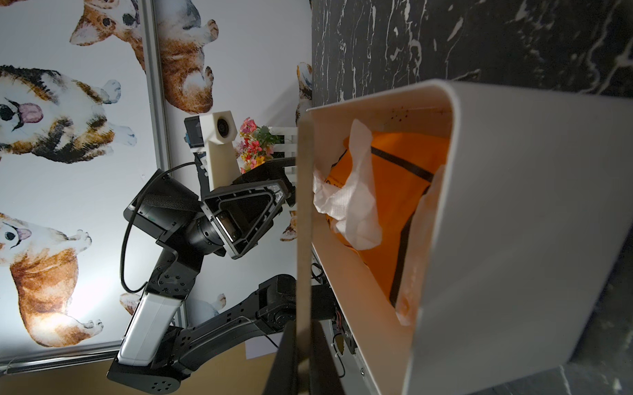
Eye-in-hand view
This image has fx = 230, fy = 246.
**Depth of the point at [265, 14] from the viewer, in centimetres?**
63.6 cm

**What's the range from the camera to the point at [199, 238], in centimetres?**
31.2 cm

**What's the camera's distance to the point at [162, 35], in centimetres?**
58.7 cm

**Camera distance of the point at [203, 159], in centimetres?**
29.3 cm

